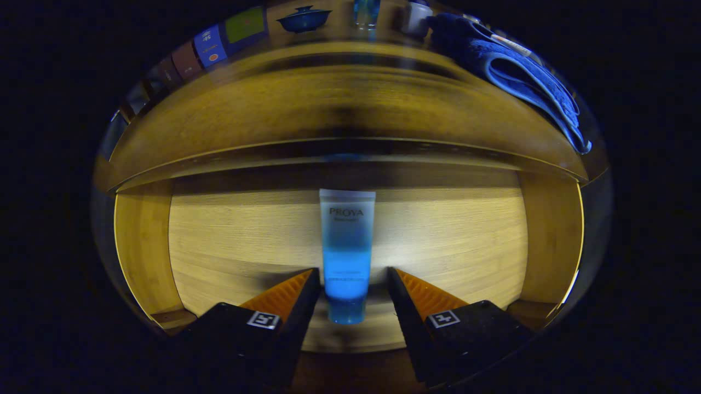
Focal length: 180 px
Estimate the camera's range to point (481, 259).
14 centimeters
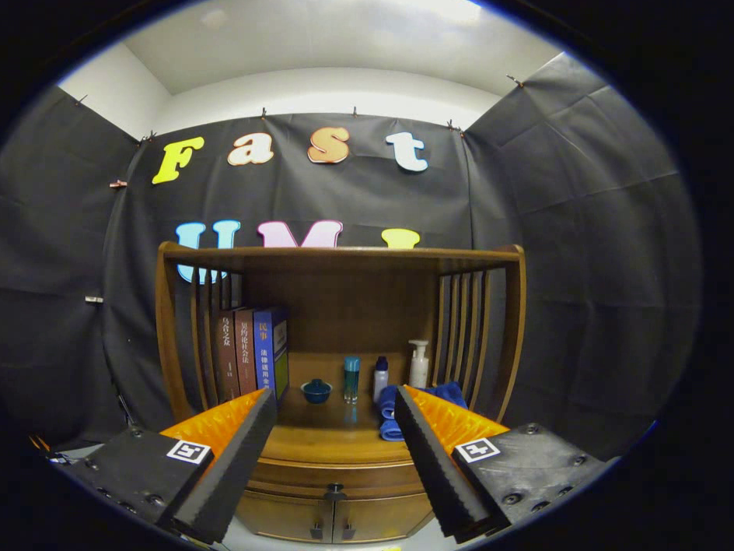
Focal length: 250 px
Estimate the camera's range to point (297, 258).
37 centimeters
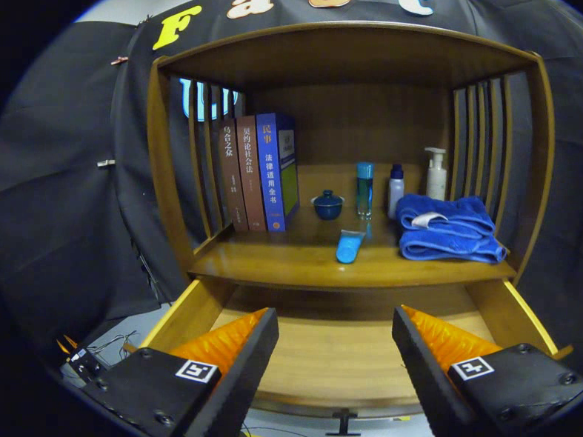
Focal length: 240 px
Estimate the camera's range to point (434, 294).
39 centimeters
